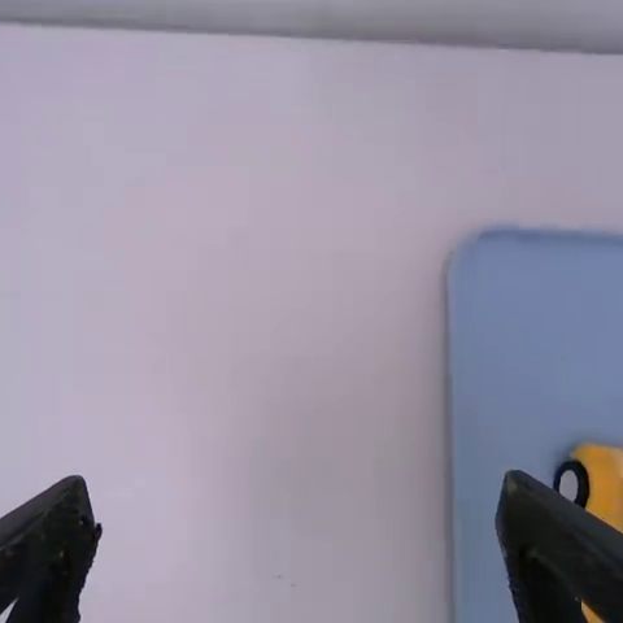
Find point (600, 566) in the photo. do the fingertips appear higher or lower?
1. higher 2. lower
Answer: 1
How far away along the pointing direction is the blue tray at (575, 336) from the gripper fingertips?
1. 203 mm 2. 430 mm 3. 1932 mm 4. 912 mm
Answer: 1
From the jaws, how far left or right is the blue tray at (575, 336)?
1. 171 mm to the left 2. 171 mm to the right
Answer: 2
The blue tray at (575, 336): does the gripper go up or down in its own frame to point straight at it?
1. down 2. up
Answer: 1
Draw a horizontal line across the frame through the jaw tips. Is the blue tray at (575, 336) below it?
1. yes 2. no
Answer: 2
